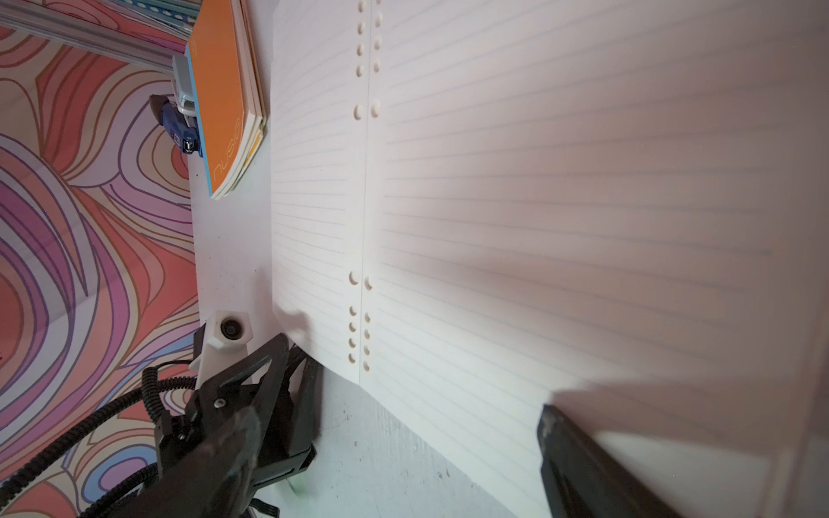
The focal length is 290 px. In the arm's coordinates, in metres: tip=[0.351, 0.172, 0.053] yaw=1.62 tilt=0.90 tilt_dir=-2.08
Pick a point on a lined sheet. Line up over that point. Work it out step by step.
Lined sheet: at (317, 135)
Spot straight below the gripper: (472, 385)
Offset right in the image ≈ -0.120 m
Offset up in the image ≈ 0.125 m
Image right, in the arm's axes = (cos(yaw), sin(yaw)) = (cos(1.62), sin(1.62)) = (-0.049, 0.999)
Image up, in the arm's axes = (-sin(yaw), cos(yaw)) = (-0.999, -0.049)
Move = offset right × image right + offset up × image up = -0.120 × (-0.049, 0.999) + 0.125 × (-0.999, -0.049) = (-0.119, -0.126) m
Target = tip + move = (0.351, 0.172) + (-0.119, -0.126) = (0.232, 0.046) m
Length of the move = √((-0.119)² + (-0.126)²) = 0.173 m
Lined up before moving (within 0.02 m)? 0.173 ≥ 0.02, so no
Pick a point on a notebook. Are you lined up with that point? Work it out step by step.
Notebook: at (551, 178)
Spot straight below the gripper: (472, 385)
Offset right in the image ≈ 0.031 m
Offset up in the image ≈ 0.075 m
Image right, in the arm's axes = (cos(yaw), sin(yaw)) = (cos(1.62), sin(1.62)) = (-0.049, 0.999)
Image up, in the arm's axes = (-sin(yaw), cos(yaw)) = (-0.999, -0.049)
Move = offset right × image right + offset up × image up = 0.031 × (-0.049, 0.999) + 0.075 × (-0.999, -0.049) = (-0.076, 0.027) m
Target = tip + move = (0.351, 0.172) + (-0.076, 0.027) = (0.275, 0.199) m
Length of the move = √((-0.076)² + 0.027²) = 0.081 m
Lined up (within 0.02 m)? 0.081 ≥ 0.02, so no
